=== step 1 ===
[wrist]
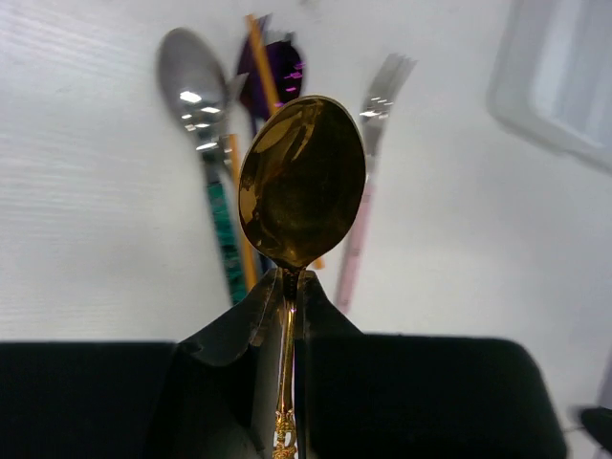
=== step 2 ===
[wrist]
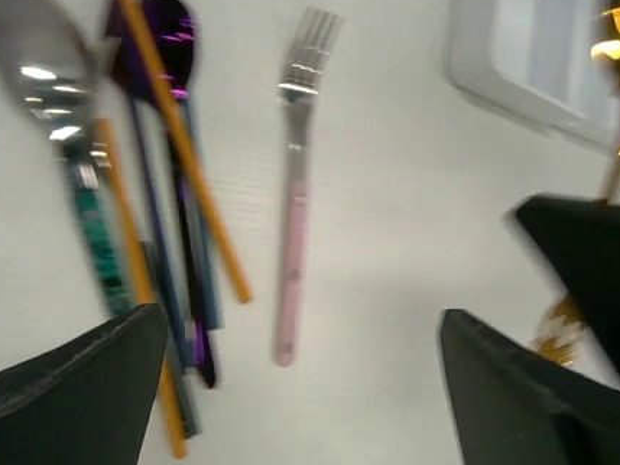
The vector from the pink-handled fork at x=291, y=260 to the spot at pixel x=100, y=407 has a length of 23.6 cm.
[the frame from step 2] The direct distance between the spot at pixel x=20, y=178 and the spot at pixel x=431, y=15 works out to 29.7 cm.
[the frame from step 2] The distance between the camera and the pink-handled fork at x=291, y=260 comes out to 34.3 cm.
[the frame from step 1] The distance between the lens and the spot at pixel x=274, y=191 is 12.6 cm.
